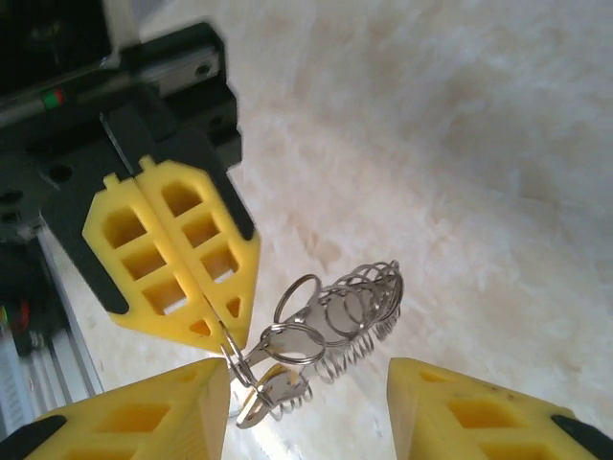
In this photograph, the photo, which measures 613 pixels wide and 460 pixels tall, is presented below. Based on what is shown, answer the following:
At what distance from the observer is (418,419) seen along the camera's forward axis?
69mm

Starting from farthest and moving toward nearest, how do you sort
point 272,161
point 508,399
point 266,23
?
point 266,23 → point 272,161 → point 508,399

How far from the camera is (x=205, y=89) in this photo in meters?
0.15

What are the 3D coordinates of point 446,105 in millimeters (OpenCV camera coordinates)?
(142, -130, 381)

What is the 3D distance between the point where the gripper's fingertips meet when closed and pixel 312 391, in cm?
26.0

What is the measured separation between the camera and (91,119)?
0.11 metres

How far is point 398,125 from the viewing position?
39.2 cm

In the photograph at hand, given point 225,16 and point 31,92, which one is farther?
point 225,16

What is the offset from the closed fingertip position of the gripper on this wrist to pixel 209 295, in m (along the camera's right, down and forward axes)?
(-0.030, -0.016, 0.022)

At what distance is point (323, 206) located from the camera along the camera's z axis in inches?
15.32

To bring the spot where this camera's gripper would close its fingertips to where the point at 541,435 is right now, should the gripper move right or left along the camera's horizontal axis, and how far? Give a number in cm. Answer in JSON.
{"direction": "right", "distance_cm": 3.6}

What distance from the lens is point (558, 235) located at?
1.011ft

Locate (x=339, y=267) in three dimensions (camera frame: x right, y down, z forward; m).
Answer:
(0.031, 0.032, 0.361)

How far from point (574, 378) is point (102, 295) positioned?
1.042 feet

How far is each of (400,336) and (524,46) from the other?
1.028 feet

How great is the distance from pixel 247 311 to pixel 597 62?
16.07 inches

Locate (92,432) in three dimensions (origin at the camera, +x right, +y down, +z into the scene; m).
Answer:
(-0.035, 0.032, 0.061)

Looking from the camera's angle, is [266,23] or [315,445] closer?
[315,445]

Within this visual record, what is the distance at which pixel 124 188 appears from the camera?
0.11 metres

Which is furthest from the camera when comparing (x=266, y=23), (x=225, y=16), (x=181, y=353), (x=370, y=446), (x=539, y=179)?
(x=225, y=16)

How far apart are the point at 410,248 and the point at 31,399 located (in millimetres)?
457

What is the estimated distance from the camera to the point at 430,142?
37.4 cm

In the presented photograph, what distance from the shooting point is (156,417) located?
71 millimetres

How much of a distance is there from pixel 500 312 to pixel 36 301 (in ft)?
1.72

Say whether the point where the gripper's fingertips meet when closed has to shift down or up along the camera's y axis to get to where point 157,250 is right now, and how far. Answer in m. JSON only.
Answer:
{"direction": "up", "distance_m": 0.030}
